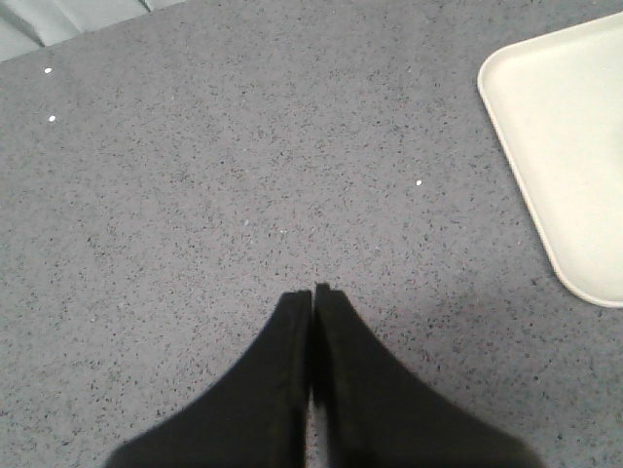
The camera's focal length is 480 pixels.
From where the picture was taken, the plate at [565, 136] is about 0.36 m away.
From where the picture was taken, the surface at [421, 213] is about 0.36 m away.
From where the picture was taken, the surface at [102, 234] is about 0.43 m away.
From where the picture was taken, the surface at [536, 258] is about 0.33 m away.
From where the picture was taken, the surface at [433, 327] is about 0.32 m away.
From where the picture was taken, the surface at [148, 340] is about 0.37 m away.
